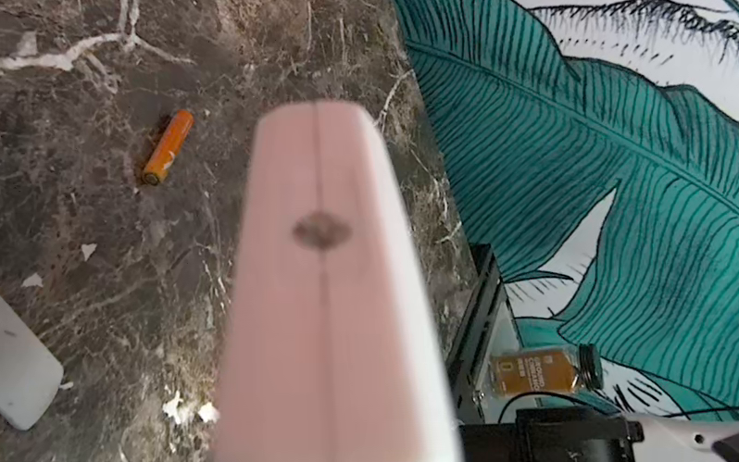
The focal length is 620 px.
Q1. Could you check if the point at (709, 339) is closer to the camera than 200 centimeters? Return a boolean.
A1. true

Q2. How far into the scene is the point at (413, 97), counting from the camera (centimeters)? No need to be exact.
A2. 65 centimeters

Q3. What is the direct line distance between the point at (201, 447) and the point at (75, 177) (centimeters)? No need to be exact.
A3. 13 centimeters

